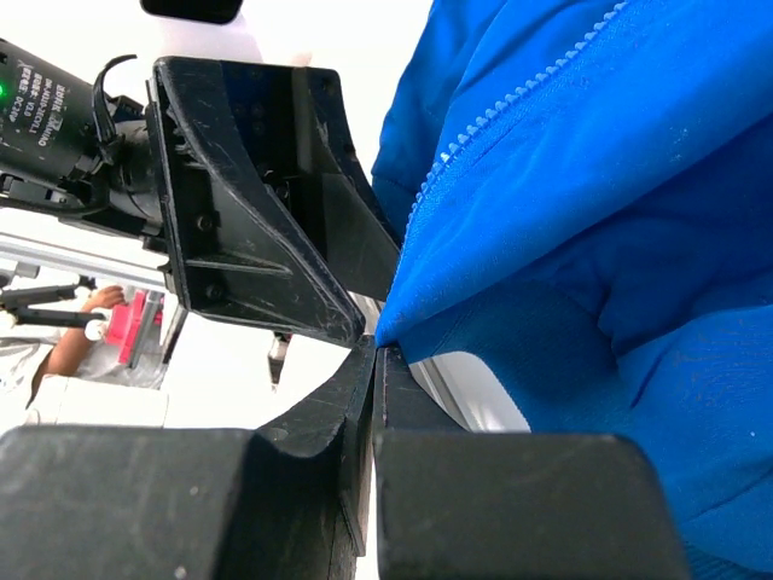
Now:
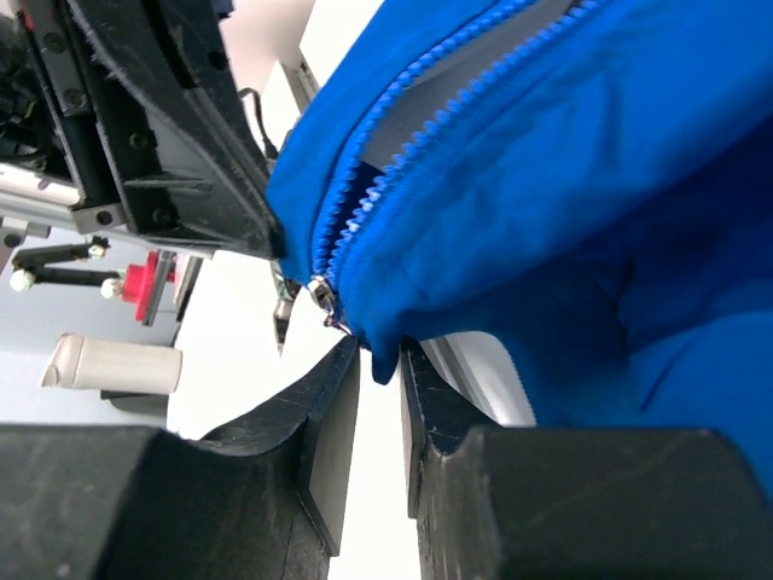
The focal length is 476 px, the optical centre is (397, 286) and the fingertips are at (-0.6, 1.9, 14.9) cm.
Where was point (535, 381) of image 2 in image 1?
[525, 392]
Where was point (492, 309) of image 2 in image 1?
[472, 333]
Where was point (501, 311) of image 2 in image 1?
[481, 334]
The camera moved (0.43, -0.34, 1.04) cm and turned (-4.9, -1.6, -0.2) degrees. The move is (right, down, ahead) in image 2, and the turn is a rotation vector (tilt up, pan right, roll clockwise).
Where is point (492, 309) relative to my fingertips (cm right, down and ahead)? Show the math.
Same point in image 1: (472, 333)
Lens distortion: too large to triangulate
Depth by eye ≈ 15.3 cm
Right of the camera = (x - centre x) · depth / focal length = (492 - 397) · 15.3 / 476 = 3.1 cm
Down from the camera = (y - centre y) · depth / focal length = (309 - 286) · 15.3 / 476 = 0.7 cm
From the fingertips = (right, down, depth) - fingertips = (3.1, 0.7, 15.3) - (-0.6, 1.9, 14.9) = (3.7, -1.2, 0.4) cm
If I closed now, would that point be between the fingertips? maybe
